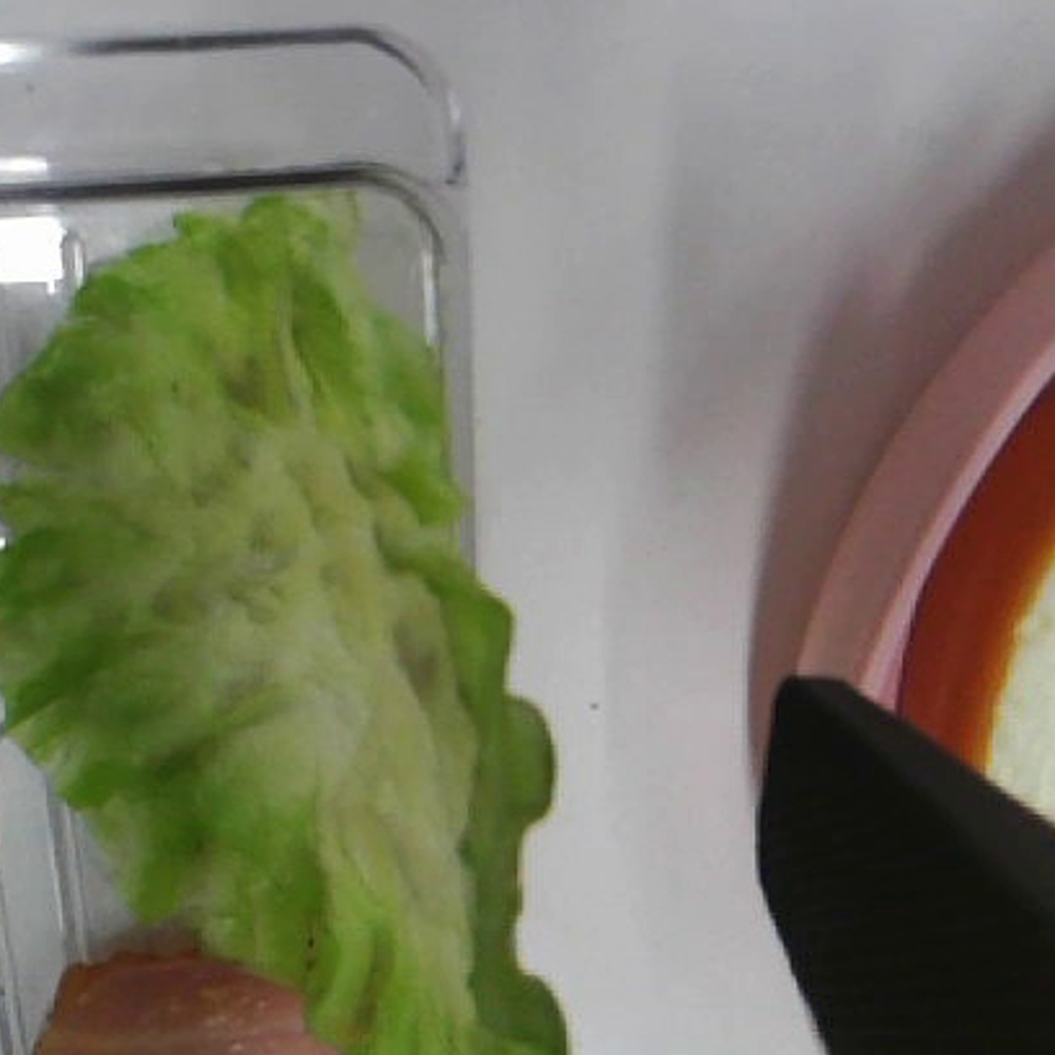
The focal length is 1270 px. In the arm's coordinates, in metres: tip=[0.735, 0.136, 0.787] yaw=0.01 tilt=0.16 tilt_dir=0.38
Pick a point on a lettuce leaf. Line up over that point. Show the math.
Lettuce leaf: pixel (246, 627)
Going straight down, the gripper lands at: (343, 679)
Gap right in the picture ≈ -0.009 m
Gap up in the picture ≈ -0.004 m
Picture right, in the arm's axes = (cos(yaw), sin(yaw)) = (cos(0.01), sin(0.01)) = (1.000, 0.010)
Picture up, in the arm's axes = (-sin(yaw), cos(yaw)) = (-0.010, 1.000)
Move = gap right · picture right + gap up · picture up = -0.009 · (1.000, 0.010) + (-0.004) · (-0.010, 1.000) = (-0.009, -0.004) m
Goal = tip + move = (0.735, 0.136) + (-0.009, -0.004) = (0.726, 0.132) m
Distance to move = √((-0.009)² + (-0.004)²) = 0.010 m
Lined up already (within 0.02 m)? 0.010 < 0.02, so yes
